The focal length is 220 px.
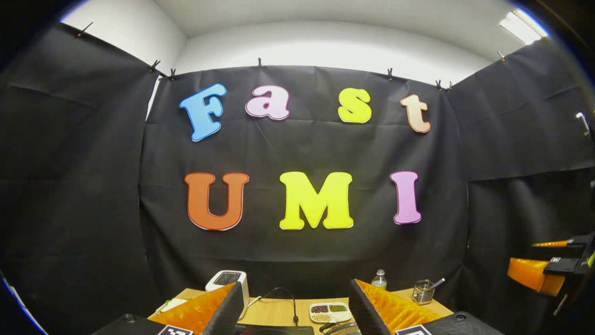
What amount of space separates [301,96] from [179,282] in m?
1.218

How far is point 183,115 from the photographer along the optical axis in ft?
3.269

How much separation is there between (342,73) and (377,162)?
614 mm

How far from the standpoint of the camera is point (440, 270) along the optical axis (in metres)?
0.823

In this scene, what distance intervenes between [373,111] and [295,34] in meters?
1.231

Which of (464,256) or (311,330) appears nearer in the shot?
(311,330)

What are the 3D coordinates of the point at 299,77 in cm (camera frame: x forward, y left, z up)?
(107.1, -0.6, 56.5)

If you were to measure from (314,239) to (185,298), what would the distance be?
2.147 feet

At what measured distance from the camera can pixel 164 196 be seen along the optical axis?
87.6 cm

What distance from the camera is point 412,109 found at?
105.2 centimetres

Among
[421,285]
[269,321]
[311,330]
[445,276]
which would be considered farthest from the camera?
[445,276]

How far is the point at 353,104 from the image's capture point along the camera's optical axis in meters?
1.046

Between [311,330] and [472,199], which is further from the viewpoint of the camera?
[472,199]

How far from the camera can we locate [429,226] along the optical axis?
898mm

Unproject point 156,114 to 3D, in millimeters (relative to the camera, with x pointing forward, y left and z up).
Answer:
(978, 797, 370)

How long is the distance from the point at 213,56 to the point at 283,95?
1.101m

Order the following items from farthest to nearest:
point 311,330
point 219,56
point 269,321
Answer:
point 219,56, point 269,321, point 311,330

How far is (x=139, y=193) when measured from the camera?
85.3cm

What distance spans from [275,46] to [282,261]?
1.764m

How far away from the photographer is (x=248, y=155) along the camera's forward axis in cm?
95.6

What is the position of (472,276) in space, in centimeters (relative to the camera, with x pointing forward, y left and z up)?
(67.3, -92.9, -60.8)

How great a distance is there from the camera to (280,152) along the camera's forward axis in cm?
96.6

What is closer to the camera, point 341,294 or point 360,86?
point 341,294
